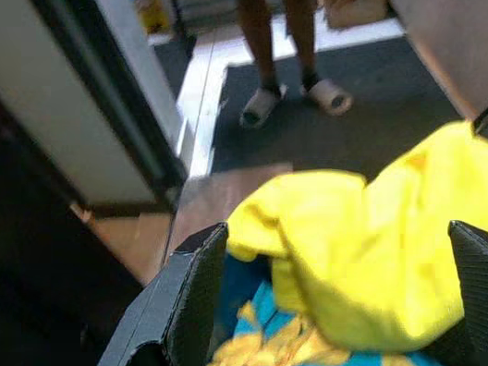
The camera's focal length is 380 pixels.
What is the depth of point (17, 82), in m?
0.881
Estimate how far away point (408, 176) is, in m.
0.388
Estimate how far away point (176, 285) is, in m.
0.079
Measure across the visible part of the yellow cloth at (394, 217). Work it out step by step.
True size ≈ 26.0 cm
Endpoints: (299, 311), (476, 137)
Size in the image = sqrt((476 - 299)^2 + (311 - 137)^2) = 248 px
